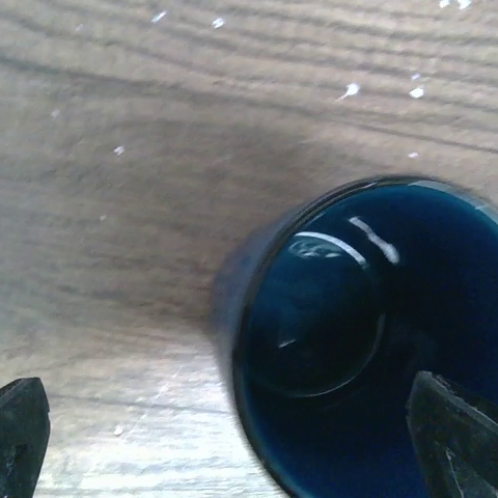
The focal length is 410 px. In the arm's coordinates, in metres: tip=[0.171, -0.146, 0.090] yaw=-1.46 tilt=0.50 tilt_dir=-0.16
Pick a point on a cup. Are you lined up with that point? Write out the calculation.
Cup: pixel (389, 279)
Spot straight below the gripper: (228, 400)
Gap right in the picture: about 0.077 m
Gap up in the picture: about 0.026 m
Picture right, in the arm's axes = (cos(yaw), sin(yaw)) = (cos(-1.46), sin(-1.46)) = (0.111, -0.994)
Picture up, in the arm's axes = (-sin(yaw), cos(yaw)) = (0.994, 0.111)
Move = gap right * picture right + gap up * picture up = 0.077 * (0.111, -0.994) + 0.026 * (0.994, 0.111) = (0.034, -0.074) m
Target = tip + move = (0.171, -0.146) + (0.034, -0.074) = (0.205, -0.220) m
Length of the move = sqrt(0.034^2 + (-0.074)^2) = 0.081 m
Lined up (within 0.02 m)? 0.081 >= 0.02, so no
